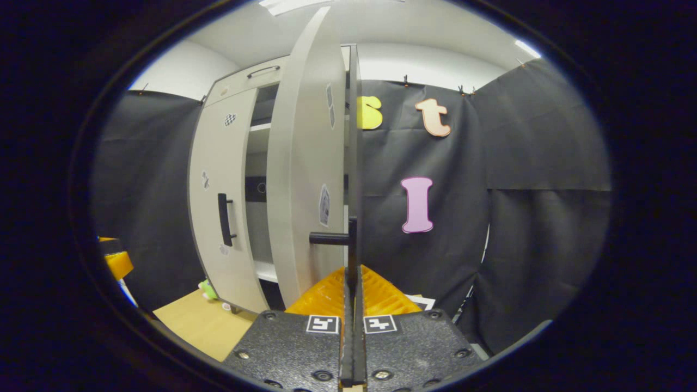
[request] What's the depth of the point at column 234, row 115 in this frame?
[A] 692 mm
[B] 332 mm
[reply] B
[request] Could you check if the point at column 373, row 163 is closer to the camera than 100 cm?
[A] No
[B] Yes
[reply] B
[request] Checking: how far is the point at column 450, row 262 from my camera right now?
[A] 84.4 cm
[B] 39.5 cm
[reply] A
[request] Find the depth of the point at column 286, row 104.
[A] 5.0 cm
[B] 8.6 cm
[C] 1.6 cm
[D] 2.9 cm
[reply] B
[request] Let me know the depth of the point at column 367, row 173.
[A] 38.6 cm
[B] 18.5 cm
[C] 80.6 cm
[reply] C
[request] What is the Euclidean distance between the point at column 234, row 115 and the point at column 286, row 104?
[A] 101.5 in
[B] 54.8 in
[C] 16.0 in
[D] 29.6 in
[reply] C
